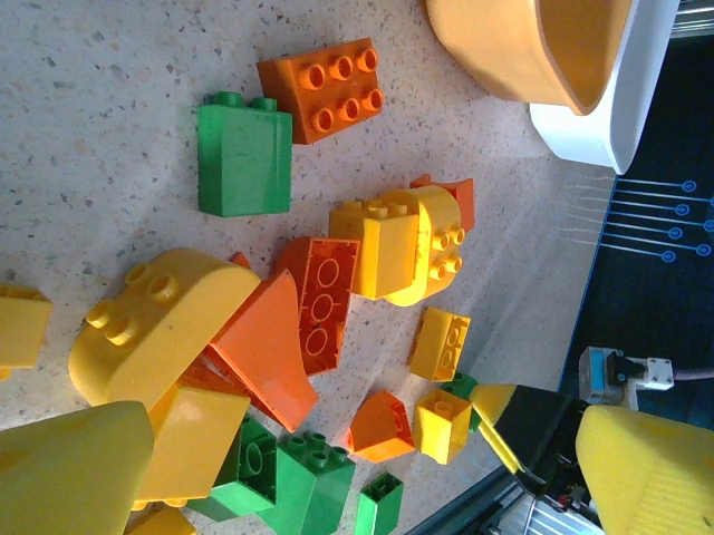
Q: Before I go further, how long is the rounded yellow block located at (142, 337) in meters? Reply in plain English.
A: The estimated length of the rounded yellow block located at (142, 337) is 0.057 metres.
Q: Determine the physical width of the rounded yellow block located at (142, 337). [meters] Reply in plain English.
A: The estimated width of the rounded yellow block located at (142, 337) is 0.031 metres.
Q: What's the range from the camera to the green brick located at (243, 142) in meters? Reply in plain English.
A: The camera is separated from the green brick located at (243, 142) by 0.152 metres.
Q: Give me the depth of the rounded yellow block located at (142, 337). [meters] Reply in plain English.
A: Looking through the camera, the rounded yellow block located at (142, 337) is about 0.125 metres away.
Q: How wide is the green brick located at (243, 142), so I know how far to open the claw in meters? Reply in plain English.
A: The green brick located at (243, 142) is approximately 0.034 metres in width.
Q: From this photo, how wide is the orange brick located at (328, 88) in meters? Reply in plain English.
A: From the image, the width of the orange brick located at (328, 88) is estimated at 0.031 metres.
